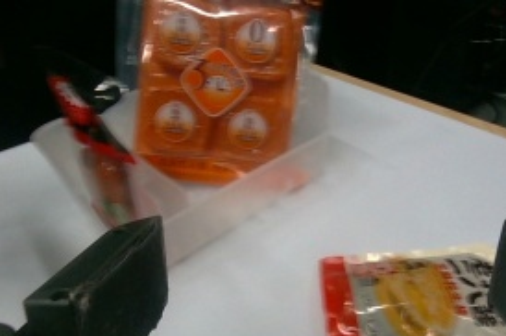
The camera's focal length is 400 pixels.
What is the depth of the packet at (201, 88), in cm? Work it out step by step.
Real span ≈ 14.7 cm
Edges: (138, 84), (295, 95)
Span in pixels = √((295 - 138)² + (95 - 84)²) = 157 px
Depth = focal length × real span / span in pixels = 400 × 14.7 / 157 = 37.5 cm
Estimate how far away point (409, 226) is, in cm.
34.5
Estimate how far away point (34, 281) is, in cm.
32.8
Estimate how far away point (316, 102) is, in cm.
38.5
